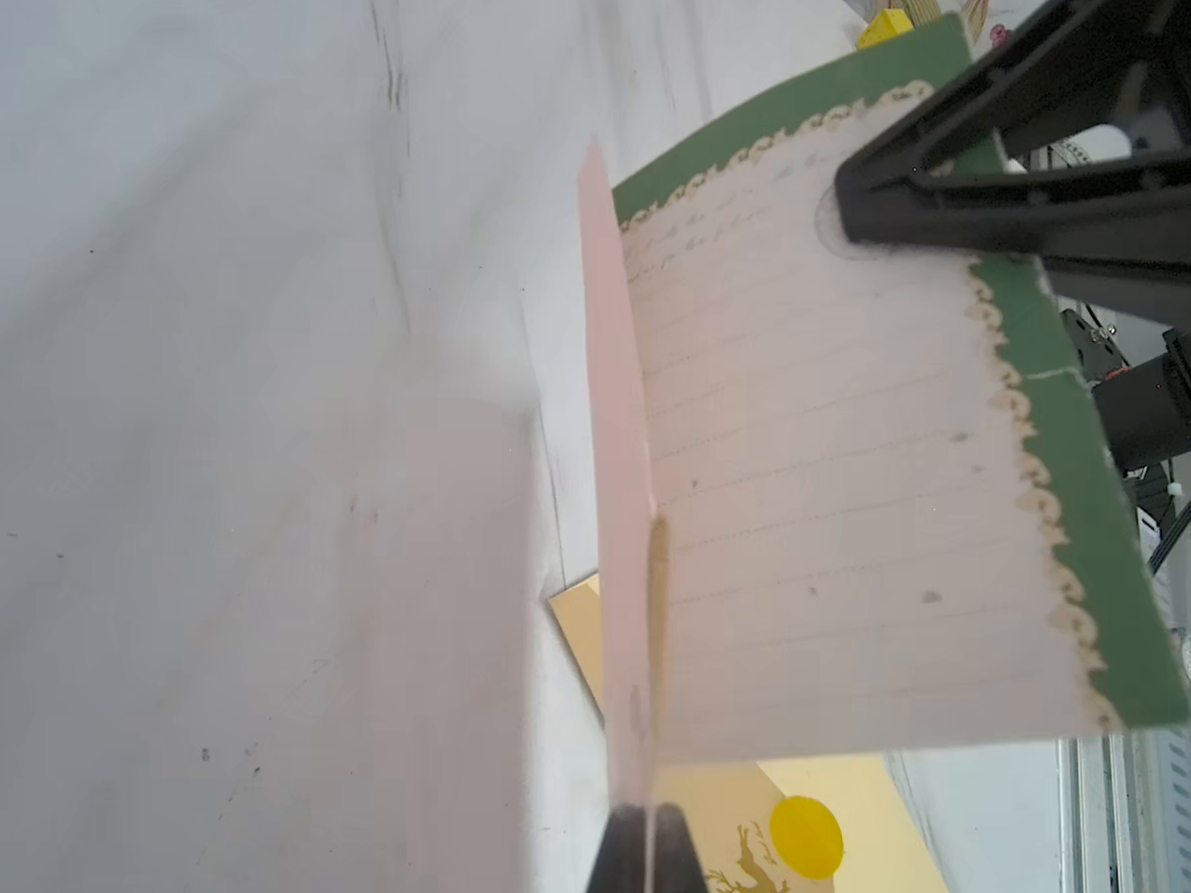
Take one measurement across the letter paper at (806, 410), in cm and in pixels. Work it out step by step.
Real size ≈ 11.9 cm
Edges: (721, 117), (905, 747)
Apparent size = √((905 − 721)² + (747 − 117)²) = 656 px
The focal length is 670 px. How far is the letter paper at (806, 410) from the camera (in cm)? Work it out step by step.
Depth = focal length × real size / apparent size = 670 × 11.9 / 656 = 12.2 cm
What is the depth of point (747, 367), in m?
0.128
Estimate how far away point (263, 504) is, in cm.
21.7
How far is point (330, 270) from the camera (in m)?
0.255
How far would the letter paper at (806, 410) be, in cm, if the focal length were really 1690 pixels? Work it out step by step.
Depth = focal length × real size / apparent size = 1690 × 11.9 / 656 = 30.7 cm
